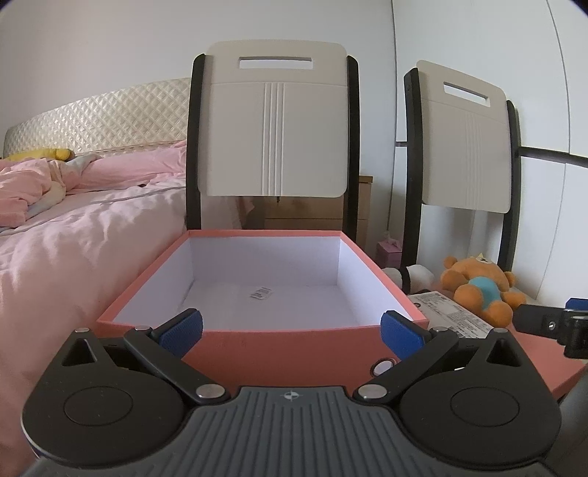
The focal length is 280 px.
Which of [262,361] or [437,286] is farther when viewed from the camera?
[437,286]

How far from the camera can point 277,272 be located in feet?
1.792

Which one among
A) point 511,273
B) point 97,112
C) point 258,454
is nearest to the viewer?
point 258,454

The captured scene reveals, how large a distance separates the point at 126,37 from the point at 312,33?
108.6 centimetres

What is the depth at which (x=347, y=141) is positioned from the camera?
510 mm

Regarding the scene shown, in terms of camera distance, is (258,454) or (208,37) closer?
(258,454)

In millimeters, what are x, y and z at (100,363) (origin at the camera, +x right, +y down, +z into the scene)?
(-56, 35, 62)

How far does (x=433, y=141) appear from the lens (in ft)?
1.648

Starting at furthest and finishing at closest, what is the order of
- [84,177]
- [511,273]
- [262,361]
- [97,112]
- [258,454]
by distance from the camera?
[97,112]
[84,177]
[511,273]
[262,361]
[258,454]

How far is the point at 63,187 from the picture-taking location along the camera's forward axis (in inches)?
27.68

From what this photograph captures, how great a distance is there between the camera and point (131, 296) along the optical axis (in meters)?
0.270

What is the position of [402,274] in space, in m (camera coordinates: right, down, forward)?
(0.171, 0.042, 0.398)

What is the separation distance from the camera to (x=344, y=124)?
50.2cm

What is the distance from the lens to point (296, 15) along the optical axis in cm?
110.1

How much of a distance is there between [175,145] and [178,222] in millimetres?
830

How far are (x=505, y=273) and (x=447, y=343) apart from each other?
46.6 cm

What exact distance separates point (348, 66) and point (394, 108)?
3.316ft

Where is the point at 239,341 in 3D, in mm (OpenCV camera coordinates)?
(-41, 76, 209)

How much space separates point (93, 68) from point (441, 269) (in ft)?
6.995

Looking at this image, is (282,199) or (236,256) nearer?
(236,256)

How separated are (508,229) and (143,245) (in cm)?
81.0

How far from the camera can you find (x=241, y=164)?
20.26 inches

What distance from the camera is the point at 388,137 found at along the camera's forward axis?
1.348 m
